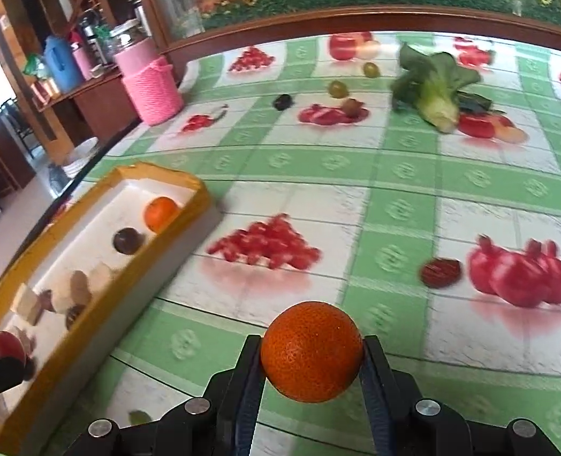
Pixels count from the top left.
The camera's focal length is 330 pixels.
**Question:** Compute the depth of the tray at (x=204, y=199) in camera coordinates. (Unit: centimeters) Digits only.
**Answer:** 26.6

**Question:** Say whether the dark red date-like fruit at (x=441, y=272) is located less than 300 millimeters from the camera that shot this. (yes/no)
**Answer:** Yes.

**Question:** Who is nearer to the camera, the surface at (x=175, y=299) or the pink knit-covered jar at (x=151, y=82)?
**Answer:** surface at (x=175, y=299)

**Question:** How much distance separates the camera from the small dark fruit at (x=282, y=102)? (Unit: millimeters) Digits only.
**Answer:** 412

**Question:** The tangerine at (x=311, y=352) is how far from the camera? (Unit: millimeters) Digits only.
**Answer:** 98

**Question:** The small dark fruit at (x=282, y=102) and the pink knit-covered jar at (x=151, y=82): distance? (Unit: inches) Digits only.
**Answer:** 8.7

